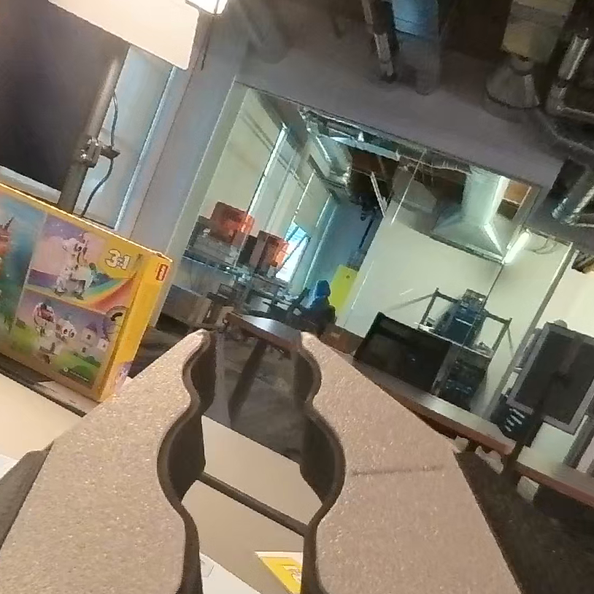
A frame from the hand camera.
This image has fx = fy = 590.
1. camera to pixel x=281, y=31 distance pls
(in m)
Roughly 5.26m.
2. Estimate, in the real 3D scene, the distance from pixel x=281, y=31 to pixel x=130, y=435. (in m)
Roughly 5.58m.
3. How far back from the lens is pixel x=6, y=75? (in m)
Roughly 1.93m.
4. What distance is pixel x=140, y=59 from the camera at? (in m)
Roughly 5.06m.
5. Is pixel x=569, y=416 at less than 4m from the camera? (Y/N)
Y.
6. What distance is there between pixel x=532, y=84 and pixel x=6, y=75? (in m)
Roughly 3.66m.
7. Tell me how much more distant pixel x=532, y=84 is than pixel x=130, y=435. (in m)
Roughly 4.40m.
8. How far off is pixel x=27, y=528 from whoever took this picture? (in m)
Roughly 0.07m.
